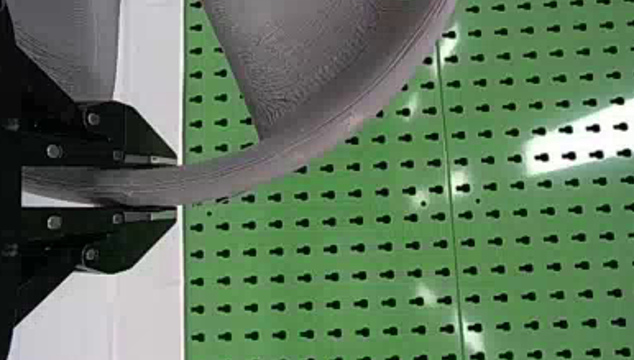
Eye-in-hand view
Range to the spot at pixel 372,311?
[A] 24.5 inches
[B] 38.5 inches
[A]
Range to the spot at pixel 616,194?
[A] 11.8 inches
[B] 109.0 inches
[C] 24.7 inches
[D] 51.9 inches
[C]
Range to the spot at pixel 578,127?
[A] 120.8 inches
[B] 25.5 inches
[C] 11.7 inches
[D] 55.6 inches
[B]
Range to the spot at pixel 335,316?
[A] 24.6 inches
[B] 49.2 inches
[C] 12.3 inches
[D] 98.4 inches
[A]
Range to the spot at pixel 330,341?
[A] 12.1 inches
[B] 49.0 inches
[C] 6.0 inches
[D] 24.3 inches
[D]
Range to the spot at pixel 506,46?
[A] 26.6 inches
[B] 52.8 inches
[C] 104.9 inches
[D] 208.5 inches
[A]
